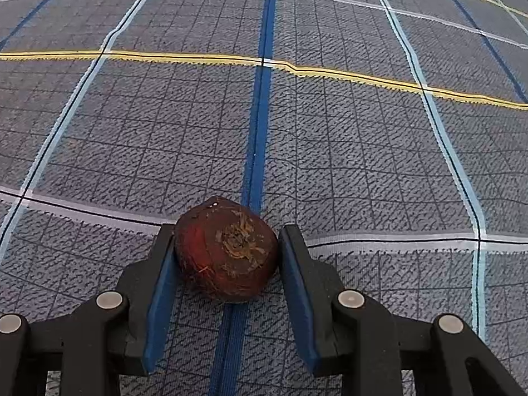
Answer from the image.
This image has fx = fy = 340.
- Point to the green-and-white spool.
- no green-and-white spool in this image
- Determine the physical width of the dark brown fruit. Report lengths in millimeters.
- 36 mm
